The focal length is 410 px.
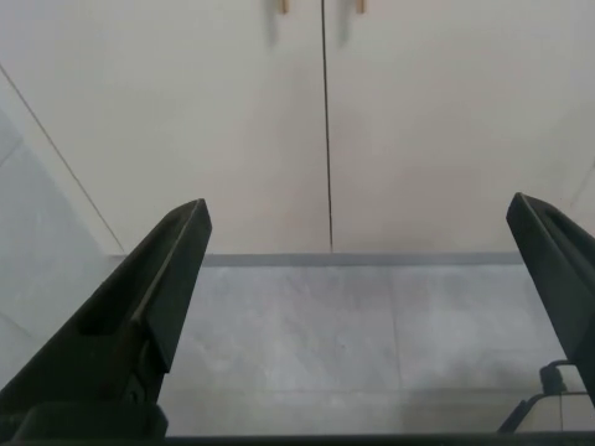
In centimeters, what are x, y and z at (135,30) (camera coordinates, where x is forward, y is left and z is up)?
(43.8, 16.6, 19.9)

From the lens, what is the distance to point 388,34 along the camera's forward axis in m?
0.42

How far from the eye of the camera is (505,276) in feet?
2.54

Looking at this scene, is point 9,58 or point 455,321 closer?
point 9,58

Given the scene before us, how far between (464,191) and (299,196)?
0.24 m

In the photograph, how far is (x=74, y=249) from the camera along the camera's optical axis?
64.5 cm

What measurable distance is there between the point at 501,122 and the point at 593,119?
0.383 feet

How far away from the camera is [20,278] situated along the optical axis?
55.1cm

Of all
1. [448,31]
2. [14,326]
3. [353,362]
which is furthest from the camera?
[353,362]

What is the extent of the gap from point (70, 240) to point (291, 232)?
332mm

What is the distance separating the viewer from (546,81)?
0.45m

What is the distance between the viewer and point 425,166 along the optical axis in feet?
1.81

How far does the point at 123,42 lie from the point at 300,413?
580 mm

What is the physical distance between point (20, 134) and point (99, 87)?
0.464 ft

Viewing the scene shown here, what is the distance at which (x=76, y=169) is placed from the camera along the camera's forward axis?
0.59m

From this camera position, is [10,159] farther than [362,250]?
No

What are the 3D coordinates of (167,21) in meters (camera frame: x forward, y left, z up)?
(0.428, 0.130, 0.205)

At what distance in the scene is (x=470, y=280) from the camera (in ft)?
2.54

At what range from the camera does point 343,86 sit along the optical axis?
467 mm

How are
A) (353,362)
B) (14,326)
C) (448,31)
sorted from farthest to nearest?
1. (353,362)
2. (14,326)
3. (448,31)

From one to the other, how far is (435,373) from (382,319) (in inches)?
5.21

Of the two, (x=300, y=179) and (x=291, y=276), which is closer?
(x=300, y=179)

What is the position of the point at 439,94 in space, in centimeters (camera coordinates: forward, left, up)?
(46.9, -16.8, 15.1)
